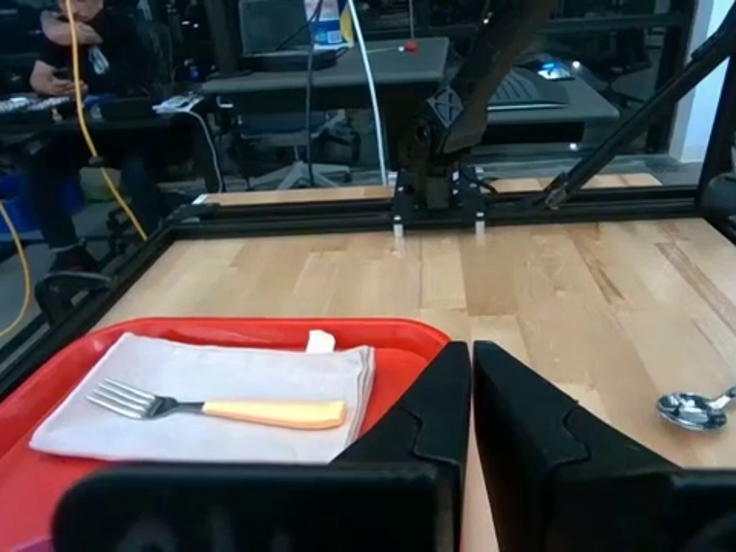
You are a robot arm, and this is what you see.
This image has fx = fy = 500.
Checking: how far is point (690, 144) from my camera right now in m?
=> around 2.88 m
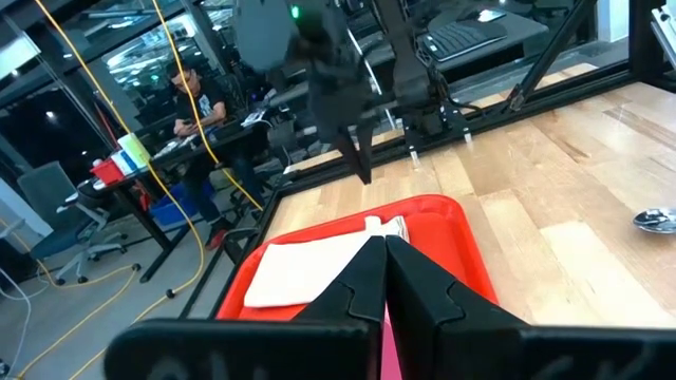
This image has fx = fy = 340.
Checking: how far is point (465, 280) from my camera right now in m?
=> around 0.38 m
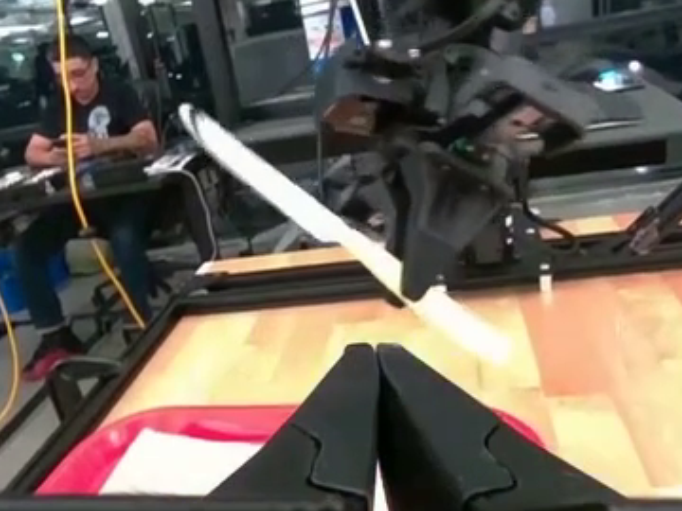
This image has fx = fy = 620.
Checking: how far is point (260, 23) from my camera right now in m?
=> around 3.10 m
